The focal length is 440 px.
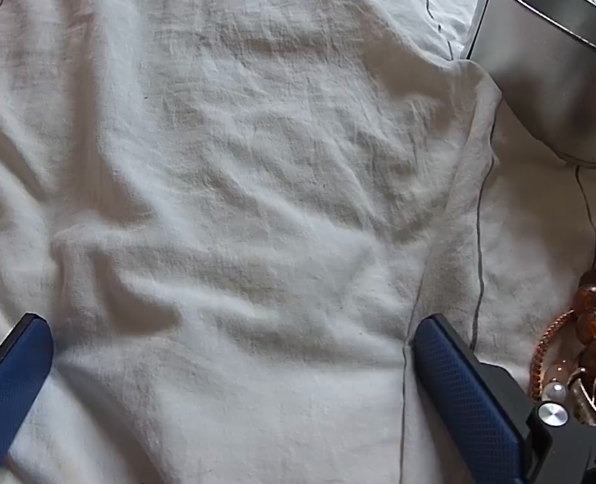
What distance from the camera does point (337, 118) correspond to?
144mm

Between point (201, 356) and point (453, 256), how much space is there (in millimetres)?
77

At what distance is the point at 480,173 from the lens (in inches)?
5.59

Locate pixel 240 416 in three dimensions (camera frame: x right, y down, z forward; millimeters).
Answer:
(-11, 36, 86)

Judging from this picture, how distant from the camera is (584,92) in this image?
0.14 m

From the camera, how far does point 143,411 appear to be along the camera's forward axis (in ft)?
0.28

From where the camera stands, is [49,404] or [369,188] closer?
[49,404]

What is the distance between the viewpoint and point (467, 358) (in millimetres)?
93

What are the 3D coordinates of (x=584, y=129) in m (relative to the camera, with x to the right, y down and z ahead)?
(0.120, -0.041, 0.150)

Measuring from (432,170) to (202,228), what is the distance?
7.7cm

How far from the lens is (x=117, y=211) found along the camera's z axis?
0.381 ft

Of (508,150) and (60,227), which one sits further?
(508,150)

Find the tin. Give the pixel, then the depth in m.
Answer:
[567, 80], 0.141 m

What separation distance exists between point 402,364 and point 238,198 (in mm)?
63

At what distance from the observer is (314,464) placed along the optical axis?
8.1cm

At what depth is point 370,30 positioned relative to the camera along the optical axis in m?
0.16

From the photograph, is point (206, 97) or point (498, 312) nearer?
point (498, 312)

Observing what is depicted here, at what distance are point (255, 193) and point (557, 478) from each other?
0.10 m
